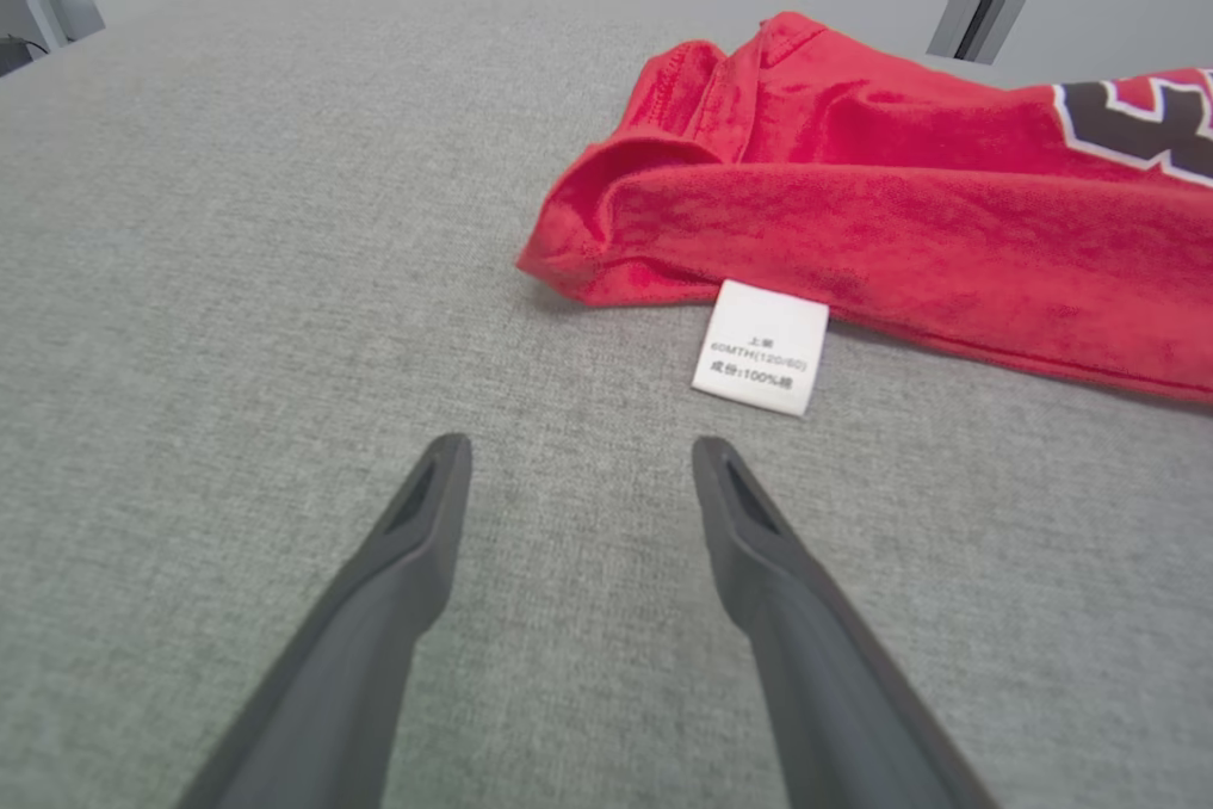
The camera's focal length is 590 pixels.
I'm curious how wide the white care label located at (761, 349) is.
2.7 centimetres wide.
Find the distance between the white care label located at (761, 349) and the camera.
Approximately 13.7 centimetres.
